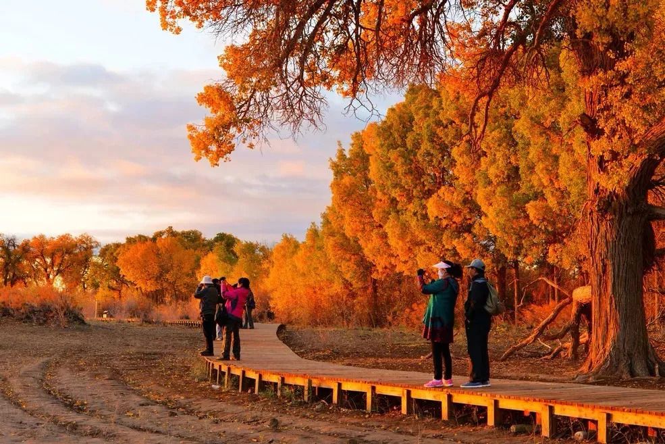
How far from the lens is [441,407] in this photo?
10961 mm

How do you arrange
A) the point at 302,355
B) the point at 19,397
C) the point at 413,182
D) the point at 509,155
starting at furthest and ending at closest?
the point at 413,182 > the point at 509,155 > the point at 302,355 > the point at 19,397

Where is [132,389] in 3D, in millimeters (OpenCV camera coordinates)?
(-3820, 3201, 15188)

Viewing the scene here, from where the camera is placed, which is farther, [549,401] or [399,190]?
[399,190]

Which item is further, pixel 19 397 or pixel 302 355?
pixel 302 355

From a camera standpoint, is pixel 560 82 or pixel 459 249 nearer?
pixel 560 82

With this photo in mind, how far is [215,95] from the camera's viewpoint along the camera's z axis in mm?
15008

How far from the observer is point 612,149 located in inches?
577

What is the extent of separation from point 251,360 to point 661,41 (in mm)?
10214

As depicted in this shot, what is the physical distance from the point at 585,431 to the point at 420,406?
295 cm

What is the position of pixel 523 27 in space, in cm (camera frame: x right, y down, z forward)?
(402, -409, 1672)

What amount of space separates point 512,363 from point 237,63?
9.62m

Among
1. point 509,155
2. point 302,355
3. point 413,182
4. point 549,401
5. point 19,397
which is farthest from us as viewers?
point 413,182

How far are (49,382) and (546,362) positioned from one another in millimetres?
11290

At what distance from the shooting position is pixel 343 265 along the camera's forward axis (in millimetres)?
43500

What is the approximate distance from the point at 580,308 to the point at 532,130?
211 inches

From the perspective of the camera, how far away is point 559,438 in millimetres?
9273

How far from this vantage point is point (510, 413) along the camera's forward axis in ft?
35.0

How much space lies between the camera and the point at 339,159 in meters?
43.8

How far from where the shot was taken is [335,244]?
4369 cm

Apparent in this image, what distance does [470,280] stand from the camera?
10.9 metres

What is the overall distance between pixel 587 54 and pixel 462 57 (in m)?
3.60

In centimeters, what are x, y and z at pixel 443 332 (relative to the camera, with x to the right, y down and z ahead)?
(151, 150, 1086)
